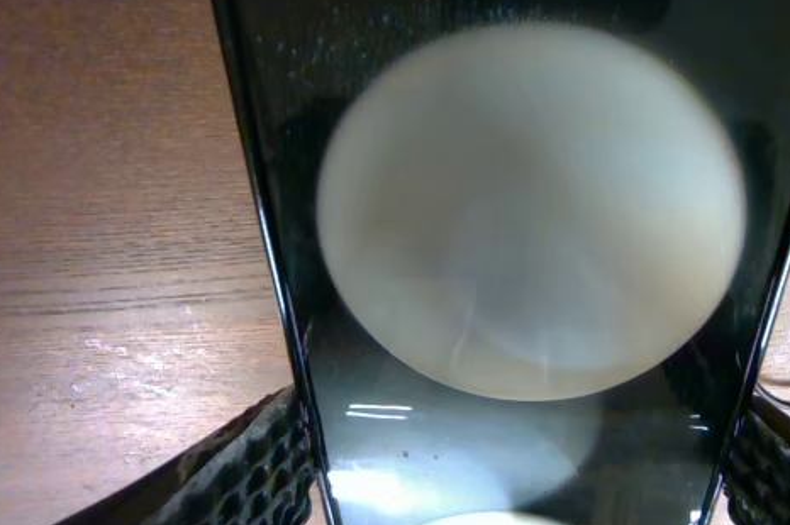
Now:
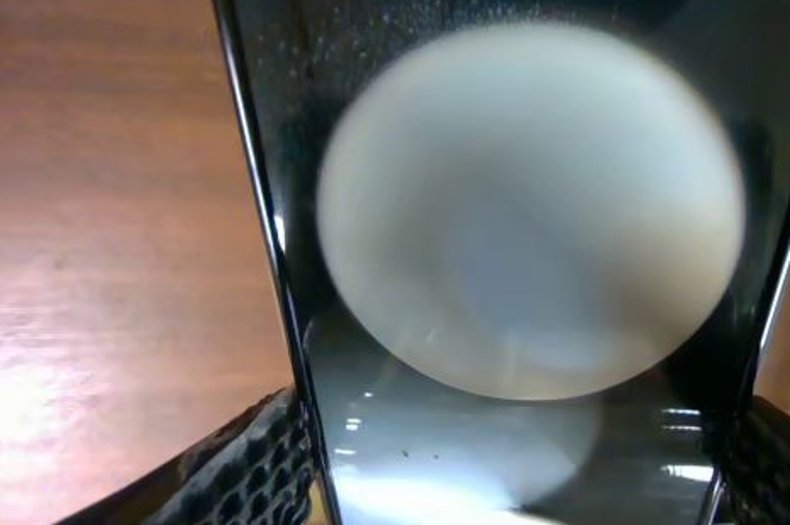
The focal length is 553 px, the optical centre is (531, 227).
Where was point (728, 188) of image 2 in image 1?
moved
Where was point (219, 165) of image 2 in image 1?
[278, 357]
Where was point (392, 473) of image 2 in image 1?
moved
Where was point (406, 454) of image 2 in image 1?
moved
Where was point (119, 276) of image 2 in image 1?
hidden
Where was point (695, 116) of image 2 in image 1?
moved
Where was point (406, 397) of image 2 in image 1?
moved
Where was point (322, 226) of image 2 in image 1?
moved
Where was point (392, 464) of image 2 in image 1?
moved
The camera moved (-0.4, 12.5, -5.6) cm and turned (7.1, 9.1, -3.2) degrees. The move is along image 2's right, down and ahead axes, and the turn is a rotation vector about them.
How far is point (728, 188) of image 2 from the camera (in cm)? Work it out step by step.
In image 1: it moved, so can't triangulate
Depth ≈ 7.3 cm
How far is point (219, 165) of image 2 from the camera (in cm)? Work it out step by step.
In image 1: (278, 357)
Lens distortion: small
Without the rotation = (278, 357) rotated by (-7.1, -9.1, 3.2) degrees = (139, 429)
Disparity in y = 429 - 165 = 264 px
Pixels from centre = 429 - 227 = 202 px
Depth = (focal length * move down - pixels from centre * move ahead) / disparity = (553 * 12.5 - 202 * (-5.6)) / 264 = (6912.5 - (-1131.2)) / 264 = 8043.7 / 264 = 30.5 cm
